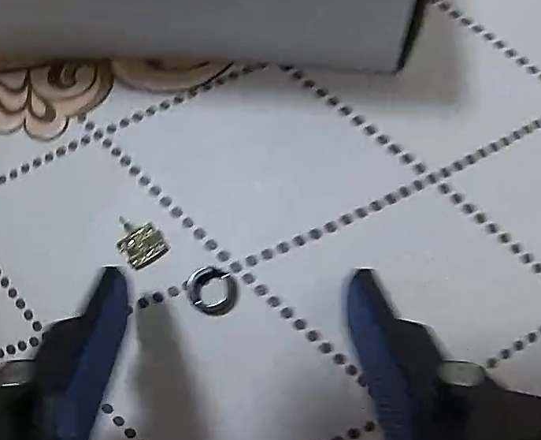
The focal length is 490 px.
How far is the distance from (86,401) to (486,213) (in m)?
0.118

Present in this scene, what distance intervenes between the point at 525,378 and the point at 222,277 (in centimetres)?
9.5

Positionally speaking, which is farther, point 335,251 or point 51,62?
point 51,62

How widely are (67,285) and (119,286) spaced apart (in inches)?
1.47

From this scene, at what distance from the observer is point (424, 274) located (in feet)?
0.438

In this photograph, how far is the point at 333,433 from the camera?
0.410 feet

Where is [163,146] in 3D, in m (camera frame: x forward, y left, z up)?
(0.148, 0.033, 0.023)

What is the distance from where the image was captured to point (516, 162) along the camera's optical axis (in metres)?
0.139

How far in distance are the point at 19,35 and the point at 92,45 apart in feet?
0.091

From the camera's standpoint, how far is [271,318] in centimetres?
13.4

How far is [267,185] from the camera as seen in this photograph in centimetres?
14.3

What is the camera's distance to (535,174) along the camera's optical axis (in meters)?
0.137

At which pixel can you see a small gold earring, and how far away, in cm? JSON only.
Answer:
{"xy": [144, 244], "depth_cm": 14.1}

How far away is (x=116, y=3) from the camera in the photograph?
0.124 m

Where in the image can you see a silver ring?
(210, 285)

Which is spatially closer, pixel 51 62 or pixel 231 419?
pixel 231 419

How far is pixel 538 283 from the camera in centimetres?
13.0

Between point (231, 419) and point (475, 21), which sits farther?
point (475, 21)

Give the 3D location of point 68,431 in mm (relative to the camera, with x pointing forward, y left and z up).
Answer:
(76, 35, -39)

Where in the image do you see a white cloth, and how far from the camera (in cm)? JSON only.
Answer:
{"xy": [398, 170], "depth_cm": 14.1}
